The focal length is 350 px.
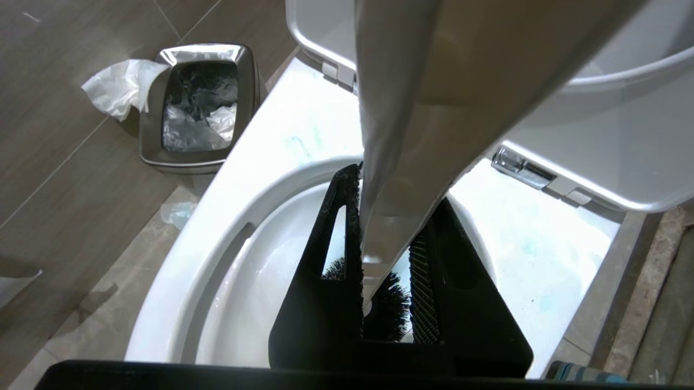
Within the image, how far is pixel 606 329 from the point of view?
67.4 centimetres

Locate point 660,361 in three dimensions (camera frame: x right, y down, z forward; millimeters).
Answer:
(578, 309, 633)

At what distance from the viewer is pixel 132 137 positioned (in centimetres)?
63.6

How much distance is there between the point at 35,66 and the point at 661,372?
1.100m

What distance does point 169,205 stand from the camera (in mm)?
799

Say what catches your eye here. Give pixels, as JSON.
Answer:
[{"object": "handle", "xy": [396, 135]}]

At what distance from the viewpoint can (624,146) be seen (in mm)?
278

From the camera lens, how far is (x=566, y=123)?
0.288 m

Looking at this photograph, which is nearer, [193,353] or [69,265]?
[193,353]

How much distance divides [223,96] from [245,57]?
120 millimetres

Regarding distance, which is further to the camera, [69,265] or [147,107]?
[69,265]

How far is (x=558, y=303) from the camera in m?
0.333

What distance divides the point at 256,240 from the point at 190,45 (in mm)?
372

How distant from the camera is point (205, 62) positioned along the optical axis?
0.581 m

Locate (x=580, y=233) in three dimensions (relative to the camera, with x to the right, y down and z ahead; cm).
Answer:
(23.7, 4.0, 35.0)

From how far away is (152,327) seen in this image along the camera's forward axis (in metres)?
0.330

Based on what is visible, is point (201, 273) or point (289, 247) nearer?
point (201, 273)

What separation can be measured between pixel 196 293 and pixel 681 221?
0.914 m
